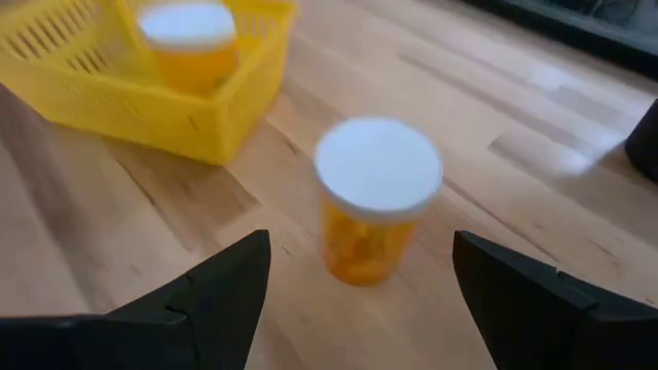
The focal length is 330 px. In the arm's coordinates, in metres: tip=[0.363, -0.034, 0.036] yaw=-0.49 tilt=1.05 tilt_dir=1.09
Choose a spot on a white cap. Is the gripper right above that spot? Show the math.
White cap: at (377, 158)
Spot straight below the gripper: (360, 303)
Offset right in the image ≈ 0.004 m
Offset up in the image ≈ 0.028 m
Image right, in the arm's axes = (cos(yaw), sin(yaw)) = (cos(-0.49), sin(-0.49)) = (0.882, -0.471)
Image up, in the arm's axes = (-sin(yaw), cos(yaw)) = (0.471, 0.882)
Move = offset right × image right + offset up × image up = 0.004 × (0.882, -0.471) + 0.028 × (0.471, 0.882) = (0.017, 0.023) m
Goal = tip + move = (0.363, -0.034) + (0.017, 0.023) = (0.380, -0.011) m
Distance to move = √(0.017² + 0.023²) = 0.029 m
Lined up (within 0.02 m)? 0.029 ≥ 0.02, so no
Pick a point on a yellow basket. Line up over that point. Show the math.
Yellow basket: at (108, 81)
Spot straight below the gripper: (360, 303)
Offset right in the image ≈ -0.115 m
Offset up in the image ≈ 0.077 m
Image right, in the arm's axes = (cos(yaw), sin(yaw)) = (cos(-0.49), sin(-0.49)) = (0.882, -0.471)
Image up, in the arm's axes = (-sin(yaw), cos(yaw)) = (0.471, 0.882)
Move = offset right × image right + offset up × image up = -0.115 × (0.882, -0.471) + 0.077 × (0.471, 0.882) = (-0.065, 0.122) m
Goal = tip + move = (0.363, -0.034) + (-0.065, 0.122) = (0.298, 0.088) m
Distance to move = √((-0.065)² + 0.122²) = 0.138 m
Lined up before the move (within 0.02 m)? 0.138 ≥ 0.02, so no
